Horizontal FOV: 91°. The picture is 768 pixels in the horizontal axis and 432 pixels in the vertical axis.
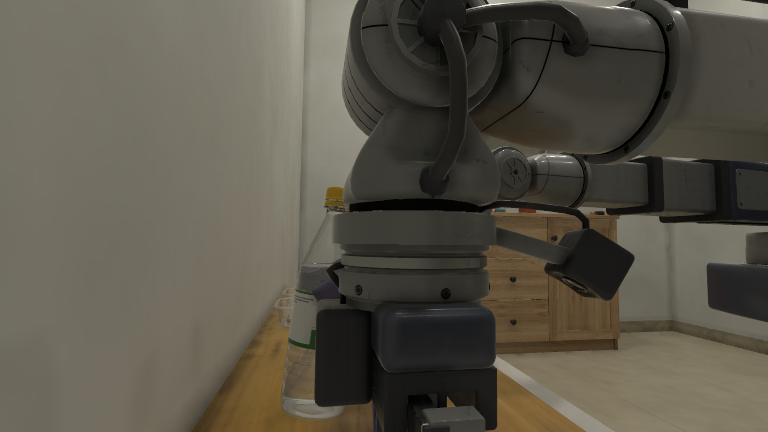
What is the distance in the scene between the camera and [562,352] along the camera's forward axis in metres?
2.192

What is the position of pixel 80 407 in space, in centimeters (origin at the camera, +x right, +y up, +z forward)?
(-15.3, -9.7, 19.2)

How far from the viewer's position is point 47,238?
16.5 centimetres

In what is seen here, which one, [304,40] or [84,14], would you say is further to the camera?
[304,40]

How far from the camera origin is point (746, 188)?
1.721 feet

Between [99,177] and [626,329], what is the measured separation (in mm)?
3246

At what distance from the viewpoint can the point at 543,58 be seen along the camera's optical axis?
146 millimetres

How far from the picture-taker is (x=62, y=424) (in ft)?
0.585

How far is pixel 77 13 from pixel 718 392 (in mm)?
2298

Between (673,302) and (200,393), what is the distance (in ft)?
11.025

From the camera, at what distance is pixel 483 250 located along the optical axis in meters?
0.147

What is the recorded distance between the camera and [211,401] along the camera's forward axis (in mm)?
435

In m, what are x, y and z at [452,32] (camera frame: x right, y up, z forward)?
(0.023, 0.061, 0.126)

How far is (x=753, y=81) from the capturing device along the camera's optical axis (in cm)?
16.9

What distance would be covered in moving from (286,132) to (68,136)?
118.9cm

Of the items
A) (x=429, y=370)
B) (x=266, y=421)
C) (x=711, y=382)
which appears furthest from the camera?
(x=711, y=382)

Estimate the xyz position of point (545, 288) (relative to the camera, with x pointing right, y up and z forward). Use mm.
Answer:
(927, -416, 2181)

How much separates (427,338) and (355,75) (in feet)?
0.331

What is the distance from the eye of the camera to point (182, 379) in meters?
0.340

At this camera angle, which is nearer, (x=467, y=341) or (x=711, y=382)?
(x=467, y=341)

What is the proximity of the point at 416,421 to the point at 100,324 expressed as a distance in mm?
190

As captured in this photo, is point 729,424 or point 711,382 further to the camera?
point 711,382

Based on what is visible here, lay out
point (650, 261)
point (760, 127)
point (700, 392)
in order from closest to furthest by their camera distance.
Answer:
point (760, 127), point (700, 392), point (650, 261)
